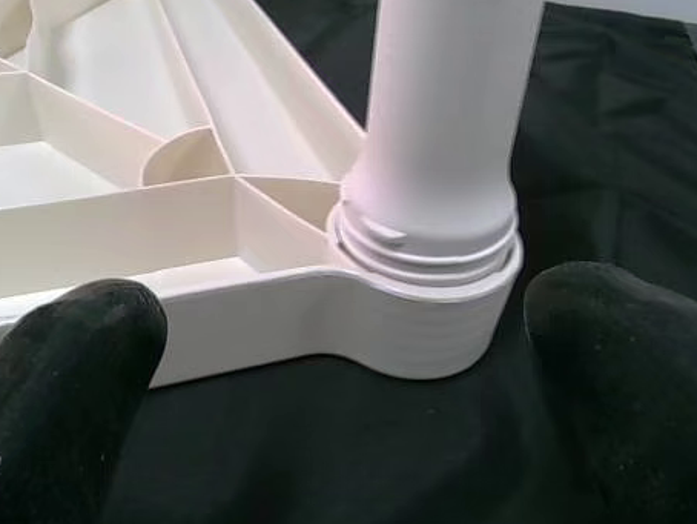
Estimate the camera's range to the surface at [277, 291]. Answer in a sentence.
The camera sees the surface at [277, 291] at a depth of 14.9 cm.

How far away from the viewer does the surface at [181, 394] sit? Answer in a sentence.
The surface at [181, 394] appears at a camera distance of 15.6 cm.

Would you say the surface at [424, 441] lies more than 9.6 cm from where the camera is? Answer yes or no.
Yes.

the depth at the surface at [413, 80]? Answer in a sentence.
From the viewpoint of this photo, the surface at [413, 80] is 12.4 cm away.

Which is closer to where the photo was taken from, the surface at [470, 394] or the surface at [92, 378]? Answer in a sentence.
The nearer to the camera, of the surface at [470, 394] and the surface at [92, 378], is the surface at [92, 378].

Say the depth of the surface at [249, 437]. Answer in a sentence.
The depth of the surface at [249, 437] is 15.0 cm.

